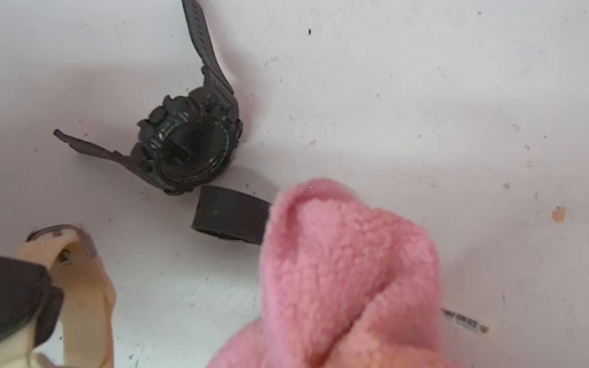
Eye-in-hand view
Q1. Locate a black digital watch and estimate the distance from the camera (mm).
A1. (188, 143), 257 mm

Q2. Which is farther out, pixel (568, 259) or the bunched pink cloth located at (343, 284)?
A2. Pixel (568, 259).

